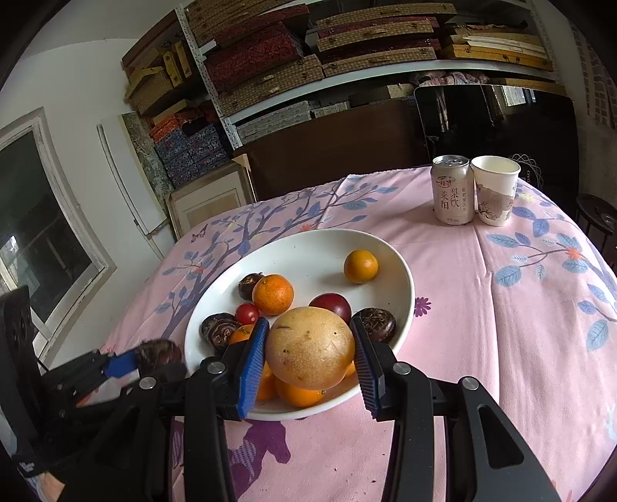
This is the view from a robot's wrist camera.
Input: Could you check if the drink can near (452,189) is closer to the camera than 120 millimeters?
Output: No.
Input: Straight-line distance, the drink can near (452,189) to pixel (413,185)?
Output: ~164 millimeters.
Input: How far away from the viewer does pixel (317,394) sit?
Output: ~149 millimeters.
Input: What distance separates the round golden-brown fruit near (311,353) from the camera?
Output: ~95 millimeters.
